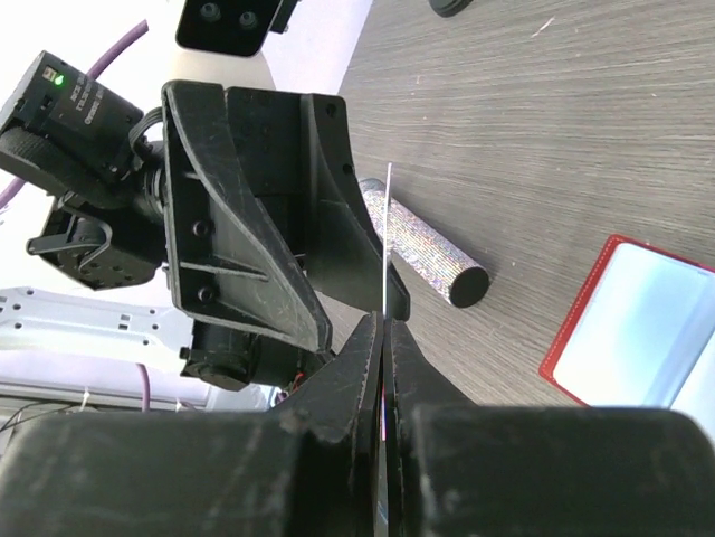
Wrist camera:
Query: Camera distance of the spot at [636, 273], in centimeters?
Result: ~26.8 cm.
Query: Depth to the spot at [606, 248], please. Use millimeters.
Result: ~296 mm.
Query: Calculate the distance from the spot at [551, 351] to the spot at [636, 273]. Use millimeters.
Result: ~74 mm.
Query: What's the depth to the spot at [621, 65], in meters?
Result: ~0.327 m.
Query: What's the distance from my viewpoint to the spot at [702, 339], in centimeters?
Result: ~23.1 cm.
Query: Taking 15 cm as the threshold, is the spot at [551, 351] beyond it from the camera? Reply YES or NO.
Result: YES.
